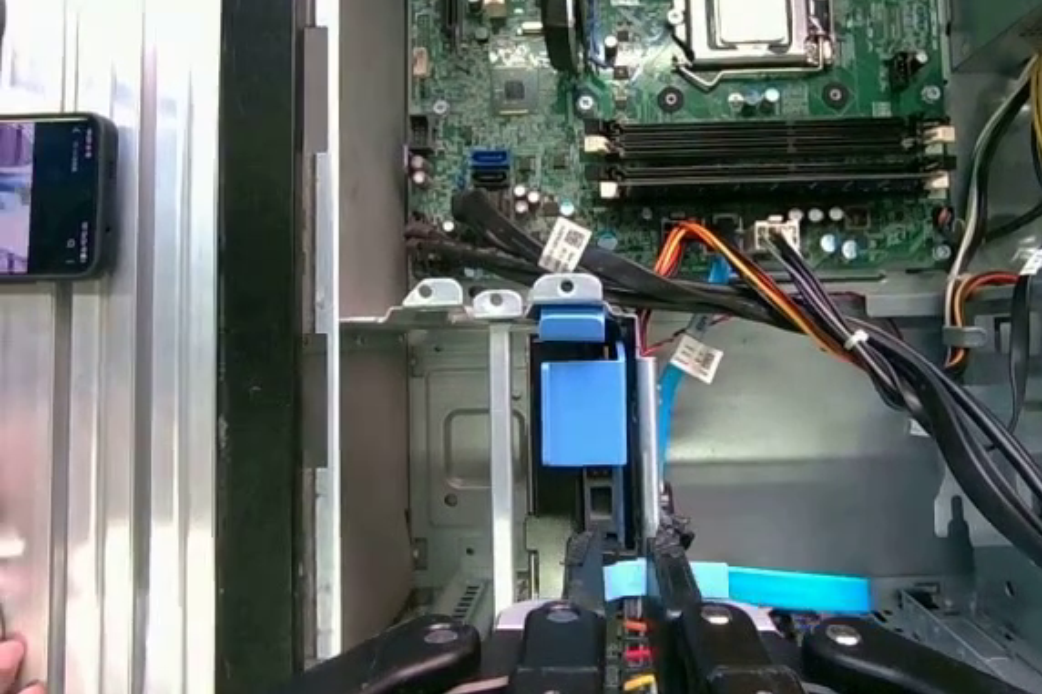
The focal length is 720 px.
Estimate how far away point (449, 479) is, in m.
0.334
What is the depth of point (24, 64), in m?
0.356
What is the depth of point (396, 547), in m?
0.297
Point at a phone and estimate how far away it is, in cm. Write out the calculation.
Position in the image: (59, 157)
Edges: (58, 115), (58, 279)
Apparent size = 279 - 115 = 164 px
Real size ~ 7.9 cm
Distance from the camera = focal length * real size / apparent size = 720 * 7.9 / 164 = 34.7 cm
